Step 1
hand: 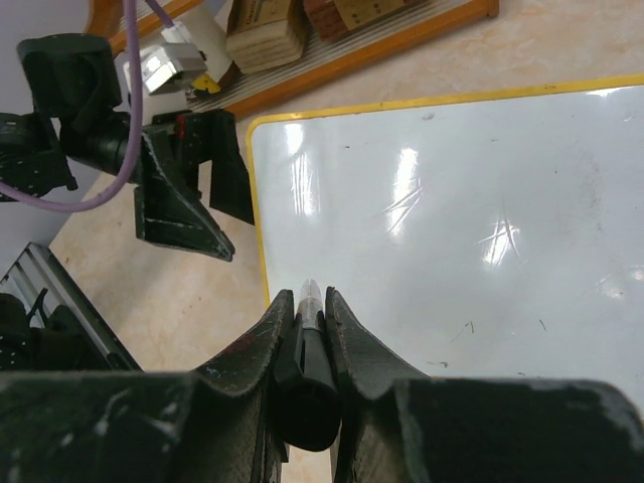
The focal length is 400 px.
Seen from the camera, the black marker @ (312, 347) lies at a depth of 9.3 centimeters.
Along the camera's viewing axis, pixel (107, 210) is 65.3 centimeters out.
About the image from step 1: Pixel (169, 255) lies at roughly 53.9 centimeters from the camera.
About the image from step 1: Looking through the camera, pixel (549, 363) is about 25.5 centimeters away.
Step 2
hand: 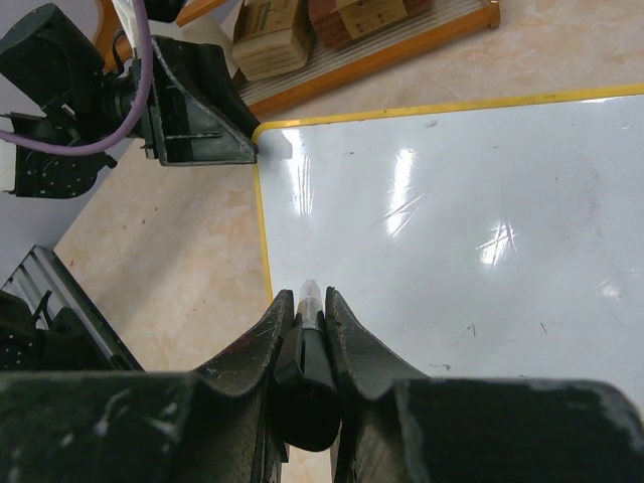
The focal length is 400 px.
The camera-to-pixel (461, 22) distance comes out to 44.7 centimeters.
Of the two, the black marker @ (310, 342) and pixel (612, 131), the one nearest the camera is the black marker @ (310, 342).
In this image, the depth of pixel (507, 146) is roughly 24.4 centimeters.
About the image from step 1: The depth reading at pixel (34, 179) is 34.4 centimeters.
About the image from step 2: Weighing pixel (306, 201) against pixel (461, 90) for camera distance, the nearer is pixel (306, 201).
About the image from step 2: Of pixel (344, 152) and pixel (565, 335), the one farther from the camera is pixel (344, 152).
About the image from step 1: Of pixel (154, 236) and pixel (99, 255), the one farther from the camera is pixel (99, 255).
